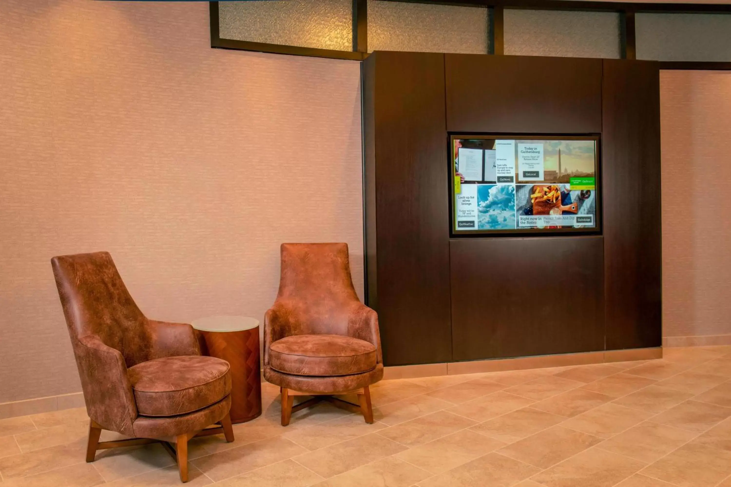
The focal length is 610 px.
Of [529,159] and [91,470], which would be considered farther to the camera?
[529,159]

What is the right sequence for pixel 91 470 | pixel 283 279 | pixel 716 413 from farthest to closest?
1. pixel 283 279
2. pixel 716 413
3. pixel 91 470

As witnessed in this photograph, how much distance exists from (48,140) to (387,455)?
9.41ft

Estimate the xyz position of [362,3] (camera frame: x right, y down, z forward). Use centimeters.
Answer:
(-2, -190, 479)

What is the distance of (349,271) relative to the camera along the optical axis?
439cm

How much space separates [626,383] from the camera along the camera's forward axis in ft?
14.1

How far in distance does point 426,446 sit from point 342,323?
3.91ft

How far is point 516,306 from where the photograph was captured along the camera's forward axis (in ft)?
15.6

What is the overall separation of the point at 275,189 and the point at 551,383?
248 cm

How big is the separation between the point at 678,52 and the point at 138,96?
4624 millimetres

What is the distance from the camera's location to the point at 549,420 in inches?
139

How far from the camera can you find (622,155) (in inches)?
193

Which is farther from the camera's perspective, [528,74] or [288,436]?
[528,74]

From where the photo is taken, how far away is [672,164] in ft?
17.9

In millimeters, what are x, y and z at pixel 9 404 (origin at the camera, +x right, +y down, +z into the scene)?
(-2227, 1009, 3781)

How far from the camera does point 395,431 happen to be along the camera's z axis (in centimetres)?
339

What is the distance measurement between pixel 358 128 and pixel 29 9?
2.36m

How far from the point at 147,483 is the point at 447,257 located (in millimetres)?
2650

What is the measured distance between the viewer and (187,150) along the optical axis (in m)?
4.31

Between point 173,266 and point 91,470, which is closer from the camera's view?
point 91,470

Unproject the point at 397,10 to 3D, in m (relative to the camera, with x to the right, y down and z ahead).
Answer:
(0.26, -1.90, 4.92)

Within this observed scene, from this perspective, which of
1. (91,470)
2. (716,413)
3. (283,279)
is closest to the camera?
(91,470)

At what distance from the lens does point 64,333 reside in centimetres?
396
